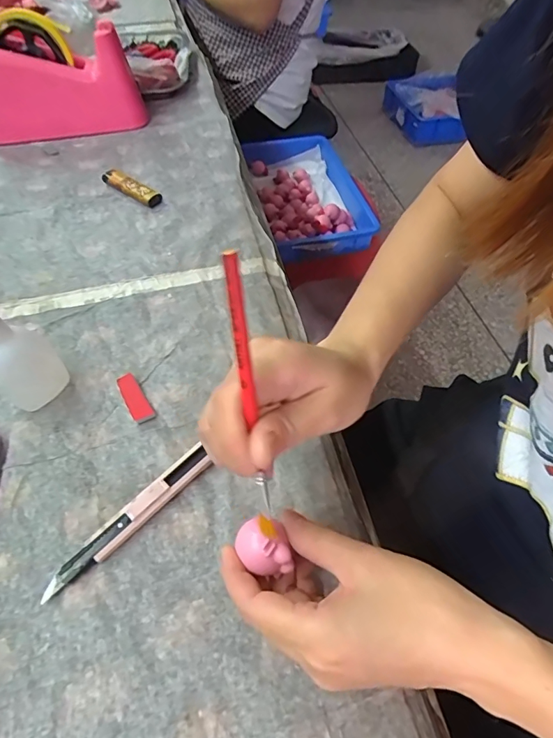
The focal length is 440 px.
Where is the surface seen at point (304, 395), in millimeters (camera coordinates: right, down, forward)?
(13, 13, 211)

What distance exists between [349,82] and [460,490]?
7.970 ft

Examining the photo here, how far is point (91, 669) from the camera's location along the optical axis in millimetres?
233

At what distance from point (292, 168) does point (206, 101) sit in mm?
432

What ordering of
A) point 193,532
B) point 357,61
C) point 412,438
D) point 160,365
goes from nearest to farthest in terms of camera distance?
point 193,532, point 160,365, point 412,438, point 357,61

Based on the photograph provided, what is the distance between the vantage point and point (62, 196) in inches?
18.85

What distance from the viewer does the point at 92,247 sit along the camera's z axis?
1.438ft

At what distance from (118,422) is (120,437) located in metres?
0.013

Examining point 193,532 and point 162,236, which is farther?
point 162,236

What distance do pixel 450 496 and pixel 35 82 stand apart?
61.5 cm

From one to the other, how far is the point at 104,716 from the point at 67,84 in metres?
0.587

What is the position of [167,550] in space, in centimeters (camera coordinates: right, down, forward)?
(-6.6, 11.0, 26.9)

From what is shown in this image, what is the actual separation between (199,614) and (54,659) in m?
0.078

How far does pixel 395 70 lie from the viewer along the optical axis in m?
2.265

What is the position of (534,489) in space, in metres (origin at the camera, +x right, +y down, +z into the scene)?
(0.154, 0.072, 0.265)

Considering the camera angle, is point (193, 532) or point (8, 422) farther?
point (8, 422)

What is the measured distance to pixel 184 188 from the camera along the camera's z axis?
49.0 centimetres

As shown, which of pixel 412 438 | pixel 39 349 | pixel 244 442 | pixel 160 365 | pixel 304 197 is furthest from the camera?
pixel 304 197

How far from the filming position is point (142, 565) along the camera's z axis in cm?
26.4

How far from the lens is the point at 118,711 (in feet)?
0.728

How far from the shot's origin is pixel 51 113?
0.531m

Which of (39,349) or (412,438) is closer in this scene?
(39,349)

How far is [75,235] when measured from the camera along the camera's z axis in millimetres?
448
